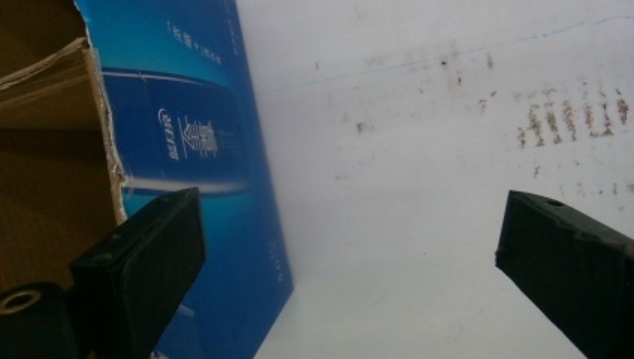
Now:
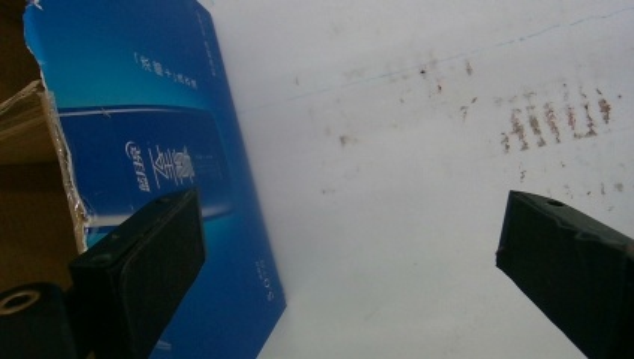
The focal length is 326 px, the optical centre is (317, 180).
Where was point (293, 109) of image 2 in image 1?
[312, 94]
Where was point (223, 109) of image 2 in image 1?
[243, 89]
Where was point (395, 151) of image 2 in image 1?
[411, 141]
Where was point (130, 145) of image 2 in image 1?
[162, 112]
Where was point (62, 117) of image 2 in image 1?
[104, 75]
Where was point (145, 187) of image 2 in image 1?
[175, 155]
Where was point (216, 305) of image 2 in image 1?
[233, 280]
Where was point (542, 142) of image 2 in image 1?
[558, 139]
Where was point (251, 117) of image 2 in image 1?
[269, 99]
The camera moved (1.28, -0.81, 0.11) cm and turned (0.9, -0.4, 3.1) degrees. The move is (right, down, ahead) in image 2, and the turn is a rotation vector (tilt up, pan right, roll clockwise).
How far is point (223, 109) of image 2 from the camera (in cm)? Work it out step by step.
Same point in image 1: (243, 89)
Lens distortion: small
Without the rotation = (243, 89) rotated by (-0.9, 0.4, -3.1) degrees = (241, 99)
Parallax in x = 241 - 223 = 18 px
Pixels from centre = 241 - 317 = -76 px
Depth = (focal length · move right - pixels from centre · move ahead) / parallax = (326 · 1.28 - (-76) · 0.11) / 18 = (417.28 - (-8.36)) / 18 = 425.64 / 18 = 23.6 cm
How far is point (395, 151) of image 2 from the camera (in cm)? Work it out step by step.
Same point in image 1: (411, 141)
Lens distortion: small
Without the rotation = (411, 141) rotated by (-0.9, 0.4, -3.1) degrees = (411, 141)
Parallax in x = 411 - 395 = 16 px
Pixels from centre = 411 - 317 = 94 px
Depth = (focal length · move right - pixels from centre · move ahead) / parallax = (326 · 1.28 - 94 · 0.11) / 16 = (417.28 - 10.34) / 16 = 406.94 / 16 = 25.4 cm
